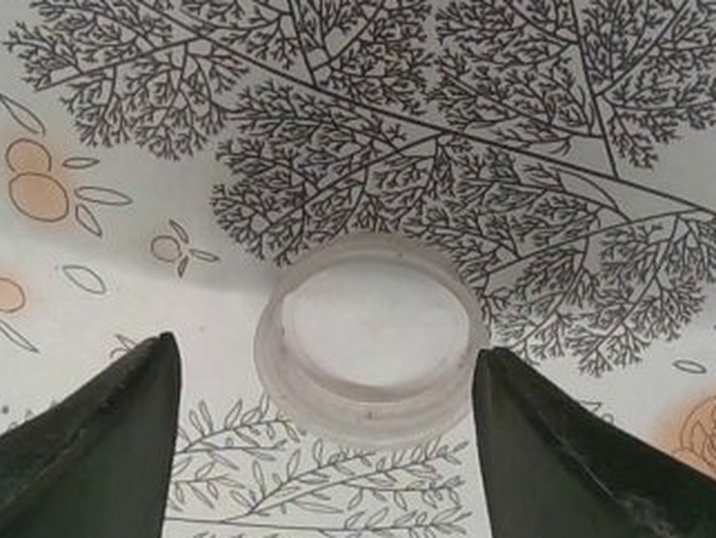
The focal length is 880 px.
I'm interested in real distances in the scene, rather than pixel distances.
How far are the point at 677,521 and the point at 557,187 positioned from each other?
8.0 centimetres

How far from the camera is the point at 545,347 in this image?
16.4 cm

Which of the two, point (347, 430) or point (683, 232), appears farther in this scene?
point (347, 430)

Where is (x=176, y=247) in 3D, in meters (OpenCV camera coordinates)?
(-0.033, -0.004, 0.159)

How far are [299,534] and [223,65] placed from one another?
0.107 metres

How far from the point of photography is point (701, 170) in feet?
0.471

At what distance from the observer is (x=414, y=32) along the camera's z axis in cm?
13.6

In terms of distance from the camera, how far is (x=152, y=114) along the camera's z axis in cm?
14.6

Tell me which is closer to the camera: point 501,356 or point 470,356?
point 501,356

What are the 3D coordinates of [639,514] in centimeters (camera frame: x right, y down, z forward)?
(2.5, 2.2, 7.8)

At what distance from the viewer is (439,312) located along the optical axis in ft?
0.530

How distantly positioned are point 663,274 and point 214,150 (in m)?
0.081

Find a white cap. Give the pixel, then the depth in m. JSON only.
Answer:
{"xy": [370, 336], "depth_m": 0.166}

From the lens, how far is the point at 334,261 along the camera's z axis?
0.519 feet

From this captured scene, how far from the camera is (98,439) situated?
3.87 inches

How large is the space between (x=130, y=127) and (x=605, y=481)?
9.8 cm

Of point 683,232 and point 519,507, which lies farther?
point 683,232

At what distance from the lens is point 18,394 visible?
0.180 metres
